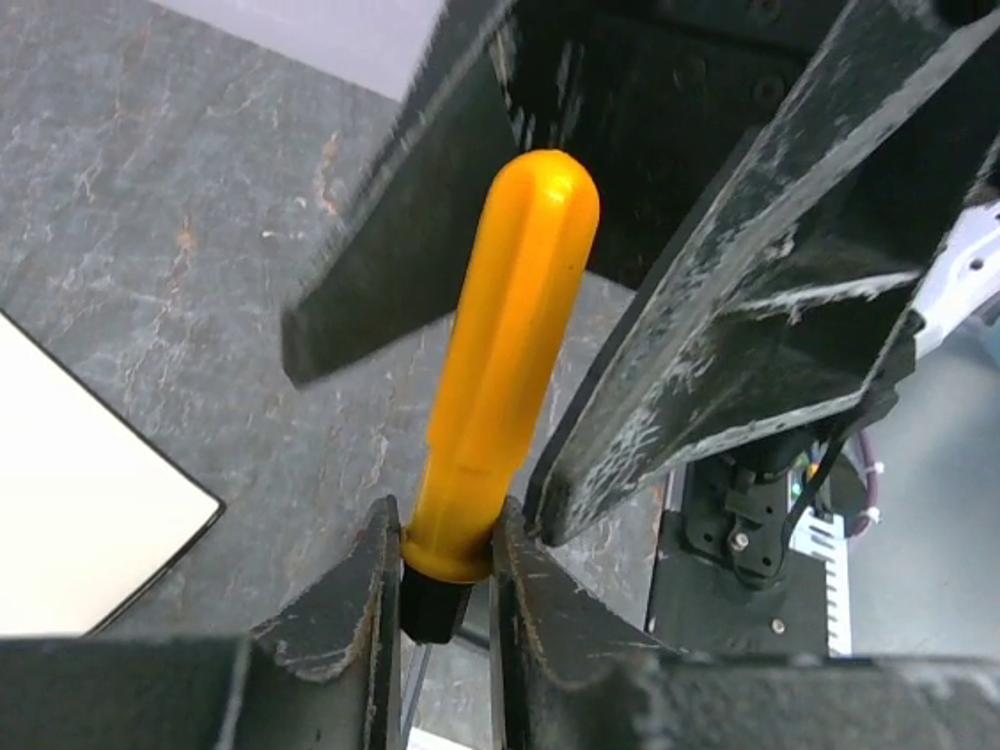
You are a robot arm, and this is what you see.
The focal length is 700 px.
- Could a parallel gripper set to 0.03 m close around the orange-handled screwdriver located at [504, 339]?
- Yes
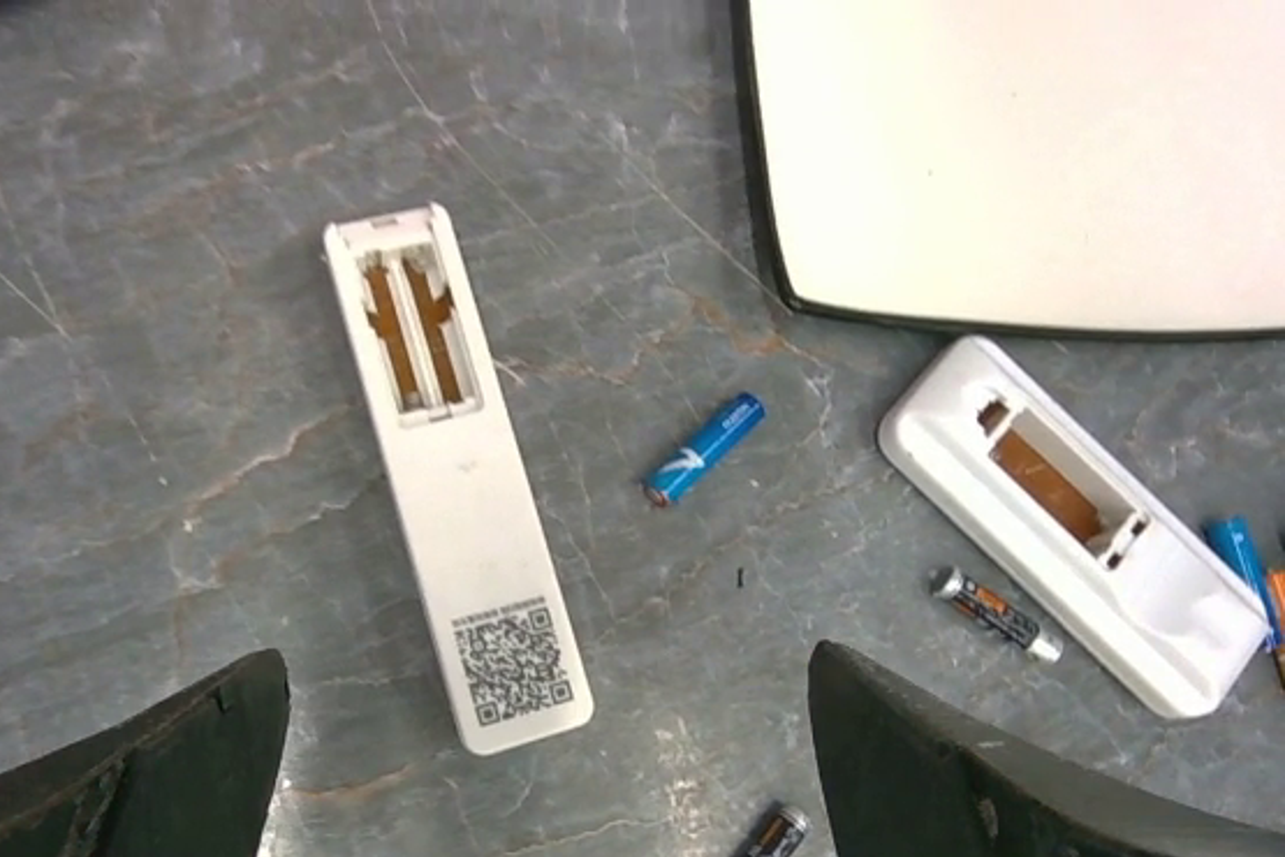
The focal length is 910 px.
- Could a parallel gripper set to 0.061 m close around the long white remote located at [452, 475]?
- Yes
